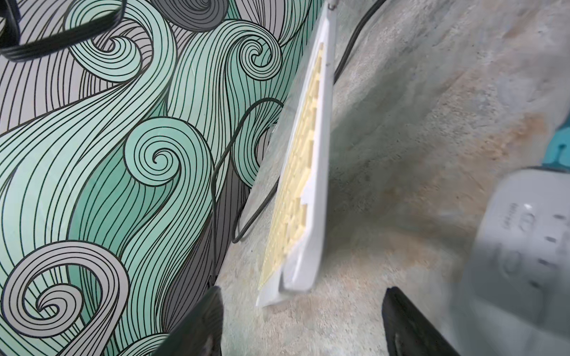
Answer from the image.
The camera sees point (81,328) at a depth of 0.464 m.
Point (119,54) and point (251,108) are 0.260 m apart.
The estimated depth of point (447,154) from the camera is 0.130 m.
